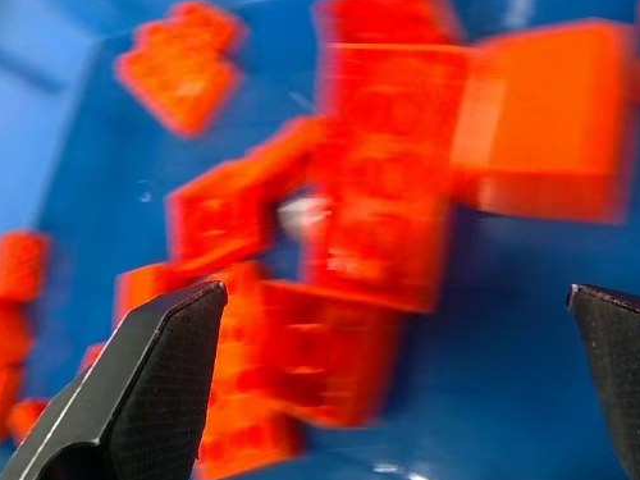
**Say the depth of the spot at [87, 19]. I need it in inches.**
Approximately 10.1 inches.

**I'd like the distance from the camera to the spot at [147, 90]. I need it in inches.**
Approximately 8.9 inches.

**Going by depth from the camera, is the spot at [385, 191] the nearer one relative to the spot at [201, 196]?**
Yes.

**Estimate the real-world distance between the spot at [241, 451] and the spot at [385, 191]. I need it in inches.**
Approximately 3.3 inches.

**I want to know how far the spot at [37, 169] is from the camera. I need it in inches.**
Approximately 10.0 inches.

